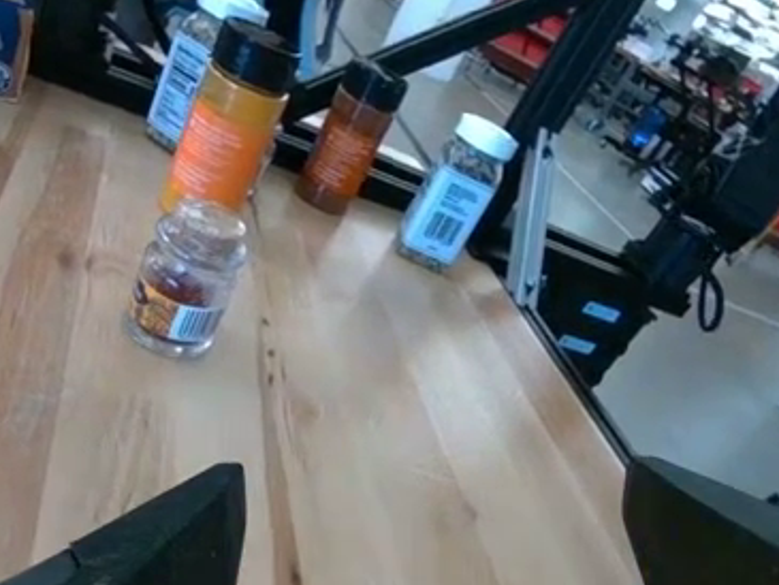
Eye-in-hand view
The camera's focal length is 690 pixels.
Can you tell me the distance from the gripper's fingers to the brown jar at (x=370, y=92) (cm)? A rough figure will do. Leave out the unit.
42
Can you tell me the distance from the gripper's fingers to the white-capped jar at (x=455, y=193) (cm)? A rough figure will do. Leave out the unit.
40
Can you tell me the distance from the gripper's fingers to the orange-filled bottle at (x=246, y=82) (cm)? A rough figure will do. Leave out the unit.
31
